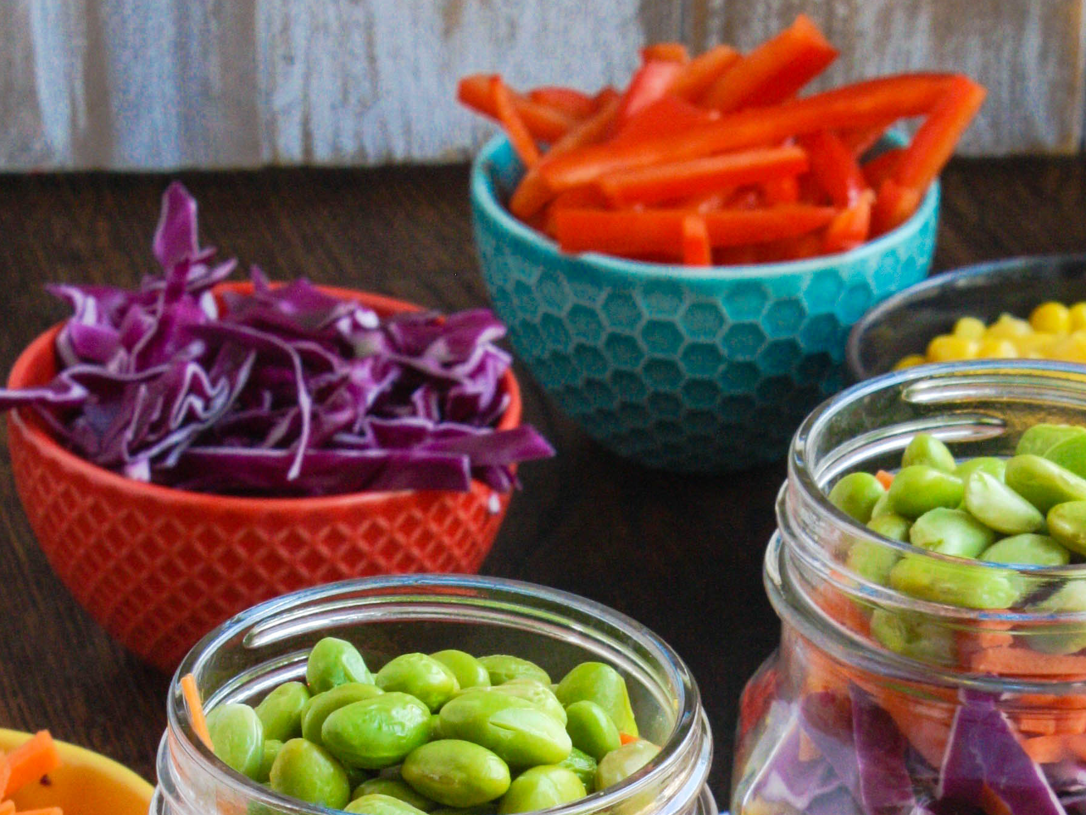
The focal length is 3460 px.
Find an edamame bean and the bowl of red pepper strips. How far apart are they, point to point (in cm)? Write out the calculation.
Edamame bean: at (955, 584), depth ≈ 54.1 cm
Bowl of red pepper strips: at (707, 237), depth ≈ 77.4 cm
Offset in the image plane ≈ 10.8 cm
Depth offset = 77.4 − 54.1 = 23.3 cm
Straight-line distance = √(offset in the image plane² + depth offset²) = √(10.8² + 23.3²) = 25.7 cm
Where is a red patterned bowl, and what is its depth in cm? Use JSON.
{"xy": [221, 536], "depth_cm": 69.2}
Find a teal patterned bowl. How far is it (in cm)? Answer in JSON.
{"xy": [681, 333], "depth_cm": 77.5}
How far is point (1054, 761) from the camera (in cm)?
55.0
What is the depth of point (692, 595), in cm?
77.5
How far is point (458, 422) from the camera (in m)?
0.73
